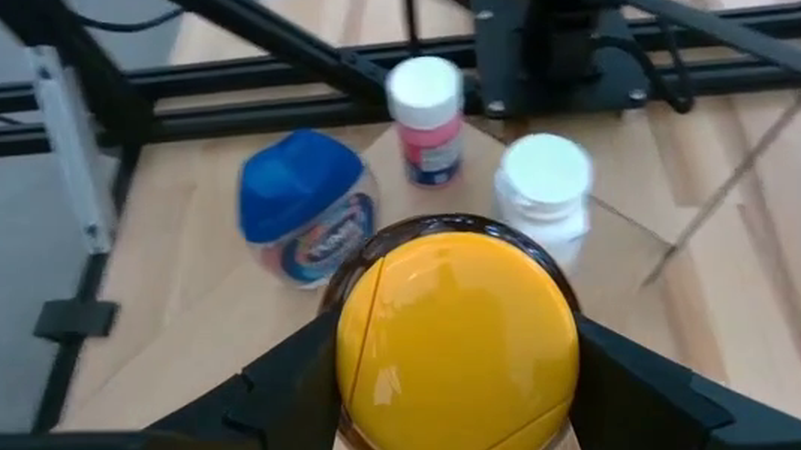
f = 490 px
[request] the pink-labelled bottle at [424, 79] how wide
Reply in plain English.
[reply] 3.8 cm or so.
[request] How long is the pink-labelled bottle at [424, 79], measured along its longest visible side? Reply in plain English.
[reply] Probably 7.7 cm.
